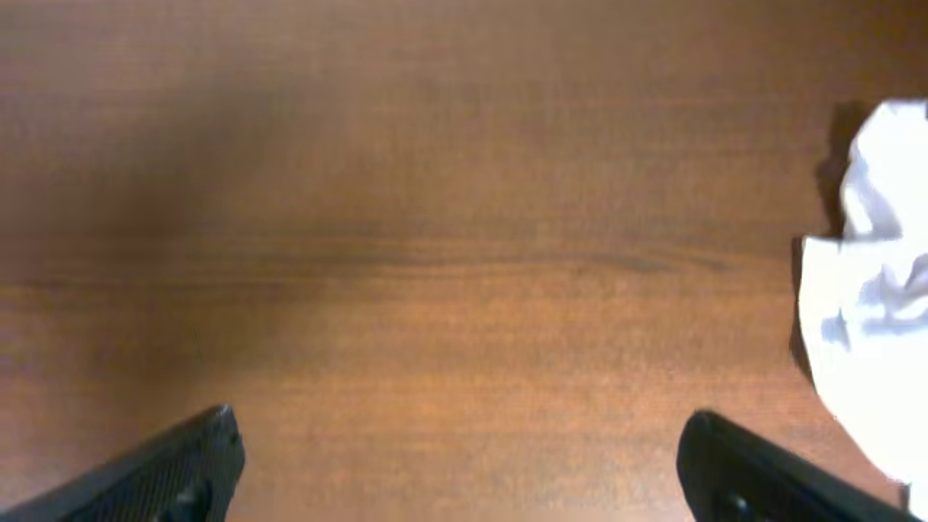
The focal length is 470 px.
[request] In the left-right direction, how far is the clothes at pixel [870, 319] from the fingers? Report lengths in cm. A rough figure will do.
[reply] Right: 26 cm
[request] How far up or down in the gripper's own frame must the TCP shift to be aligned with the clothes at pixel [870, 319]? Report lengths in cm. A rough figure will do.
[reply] Down: 9 cm
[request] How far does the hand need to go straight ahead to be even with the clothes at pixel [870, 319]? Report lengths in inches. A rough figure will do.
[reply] 7 in
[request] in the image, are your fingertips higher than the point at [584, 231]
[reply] No
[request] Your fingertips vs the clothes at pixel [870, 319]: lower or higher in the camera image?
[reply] Lower
